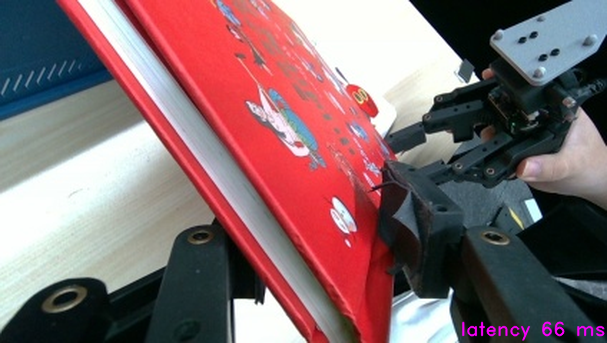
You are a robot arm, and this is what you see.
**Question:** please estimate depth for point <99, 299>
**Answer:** 5.7 centimetres.

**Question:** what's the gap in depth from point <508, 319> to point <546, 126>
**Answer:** 17.4 centimetres.

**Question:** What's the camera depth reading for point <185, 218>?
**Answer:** 21.8 centimetres.

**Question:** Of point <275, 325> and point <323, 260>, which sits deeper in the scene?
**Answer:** Point <275, 325>.

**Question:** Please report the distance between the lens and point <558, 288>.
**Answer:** 5.6 centimetres.

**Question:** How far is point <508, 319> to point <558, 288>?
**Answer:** 1.4 centimetres.

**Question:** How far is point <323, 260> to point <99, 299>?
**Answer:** 4.4 centimetres.

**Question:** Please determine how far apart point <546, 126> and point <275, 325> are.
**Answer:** 24.2 centimetres.

